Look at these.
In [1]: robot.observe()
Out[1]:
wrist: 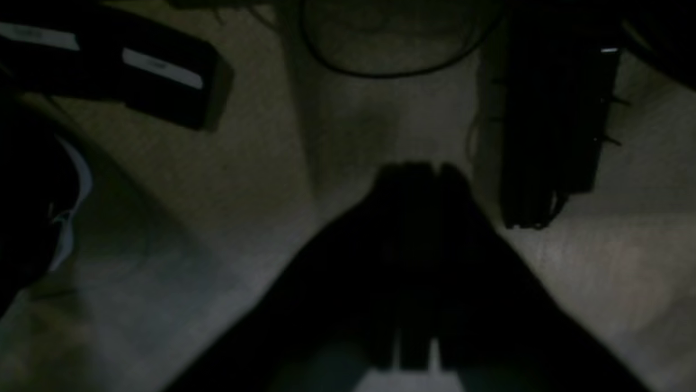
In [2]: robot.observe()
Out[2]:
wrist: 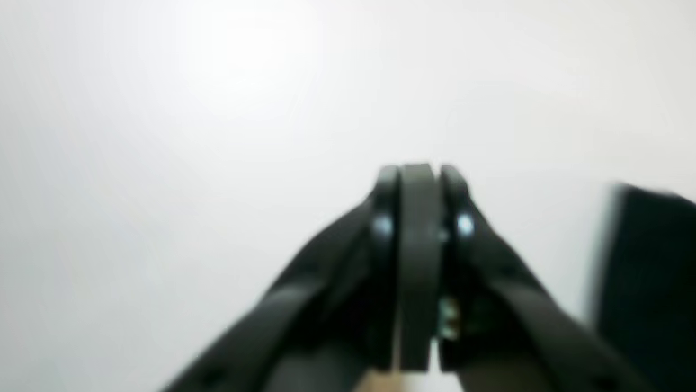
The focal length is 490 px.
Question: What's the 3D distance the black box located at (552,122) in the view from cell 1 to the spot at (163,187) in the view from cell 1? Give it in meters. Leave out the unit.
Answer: 0.555

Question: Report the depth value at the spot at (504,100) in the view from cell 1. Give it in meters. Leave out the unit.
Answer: 0.598

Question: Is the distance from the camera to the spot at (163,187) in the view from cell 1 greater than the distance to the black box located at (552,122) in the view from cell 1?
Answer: Yes

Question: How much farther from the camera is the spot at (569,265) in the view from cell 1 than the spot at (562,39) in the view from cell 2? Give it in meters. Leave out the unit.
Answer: 0.584

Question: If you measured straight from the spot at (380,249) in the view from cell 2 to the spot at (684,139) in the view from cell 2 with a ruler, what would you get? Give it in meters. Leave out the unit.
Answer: 0.158

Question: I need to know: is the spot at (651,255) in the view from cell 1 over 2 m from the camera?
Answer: No

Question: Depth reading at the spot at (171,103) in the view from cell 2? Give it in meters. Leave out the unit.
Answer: 0.151

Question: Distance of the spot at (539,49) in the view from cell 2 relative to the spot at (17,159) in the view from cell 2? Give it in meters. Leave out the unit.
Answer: 0.167

